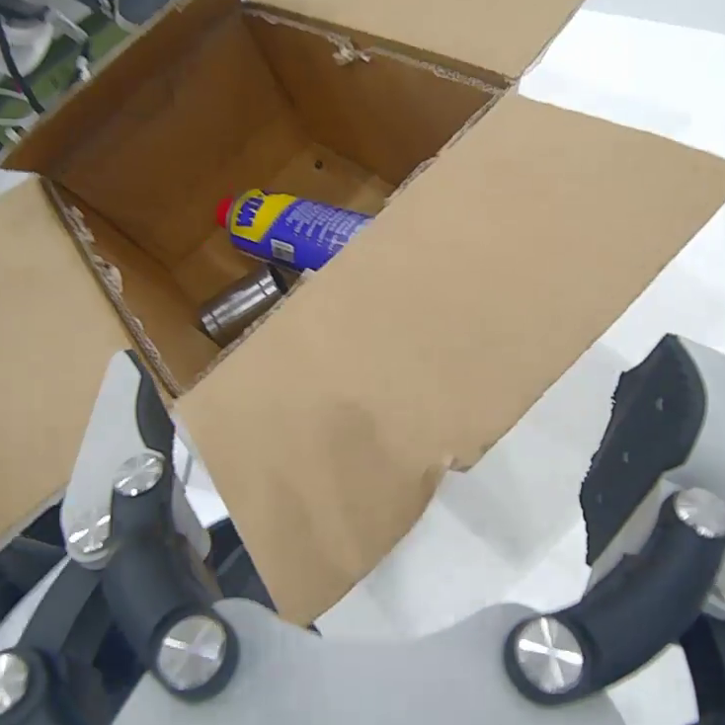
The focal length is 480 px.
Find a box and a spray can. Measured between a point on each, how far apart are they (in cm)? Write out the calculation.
Box: at (364, 73), depth ≈ 35.1 cm
Spray can: at (277, 228), depth ≈ 40.4 cm
Difference across the image ≈ 13.2 cm
Depth difference = 40.4 − 35.1 = 5.3 cm
Straight-line distance = √(difference across the image² + depth difference²) = √(13.2² + 5.3²) = 14.2 cm
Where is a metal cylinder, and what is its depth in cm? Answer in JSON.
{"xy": [255, 293], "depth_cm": 40.9}
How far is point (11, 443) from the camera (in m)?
0.23
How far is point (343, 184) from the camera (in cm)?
49.0
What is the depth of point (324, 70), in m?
0.40
